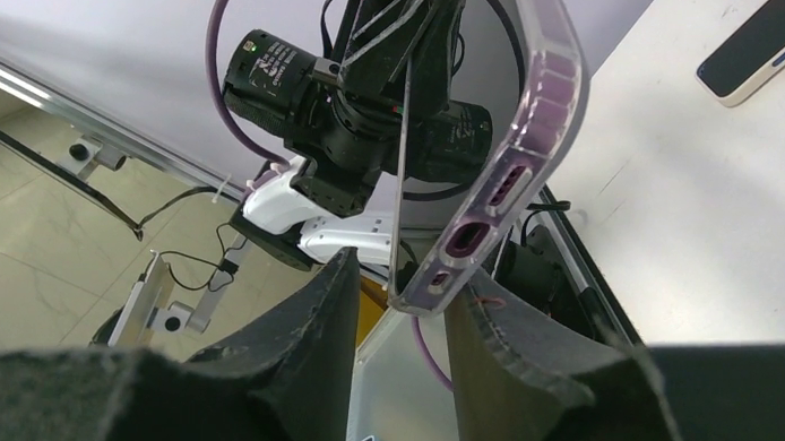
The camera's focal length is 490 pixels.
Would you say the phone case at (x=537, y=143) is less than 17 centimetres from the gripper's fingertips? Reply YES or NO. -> YES.
